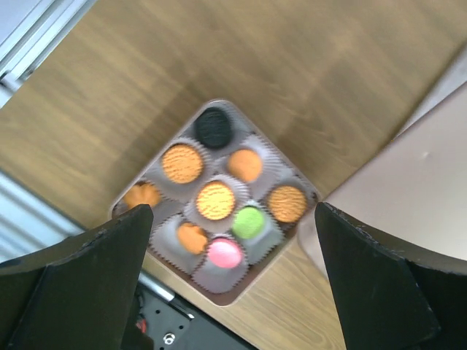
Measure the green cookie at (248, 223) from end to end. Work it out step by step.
True size ≈ 4.4 cm
Endpoints: (244, 238), (254, 207)
Size in the image = √((254 - 244)² + (238 - 207)²) = 33 px
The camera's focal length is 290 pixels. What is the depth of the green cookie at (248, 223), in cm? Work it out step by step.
Depth = focal length × true size / size in the image = 290 × 4.4 / 33 = 38.7 cm
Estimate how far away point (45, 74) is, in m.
0.317
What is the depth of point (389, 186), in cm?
20.0
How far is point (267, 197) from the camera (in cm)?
36.4
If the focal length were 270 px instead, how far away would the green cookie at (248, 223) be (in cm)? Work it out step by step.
Depth = focal length × true size / size in the image = 270 × 4.4 / 33 = 36.0 cm
